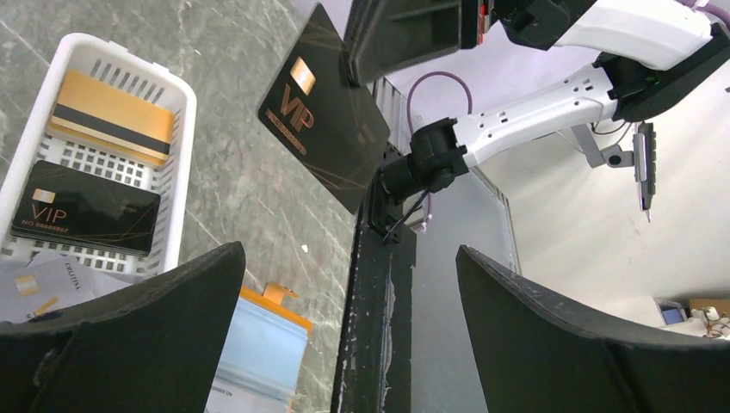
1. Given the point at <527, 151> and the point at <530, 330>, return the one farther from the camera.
The point at <527, 151> is farther.
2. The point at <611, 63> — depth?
It's roughly 44.8 centimeters from the lens.
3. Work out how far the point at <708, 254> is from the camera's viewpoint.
158.3 centimeters from the camera.
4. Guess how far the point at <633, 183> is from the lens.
It's 124.1 centimeters away.
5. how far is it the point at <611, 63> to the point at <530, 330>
~49.4 centimeters
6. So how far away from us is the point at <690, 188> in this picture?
It's roughly 124.5 centimeters from the lens.
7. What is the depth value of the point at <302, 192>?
Estimated at 47.7 centimeters.
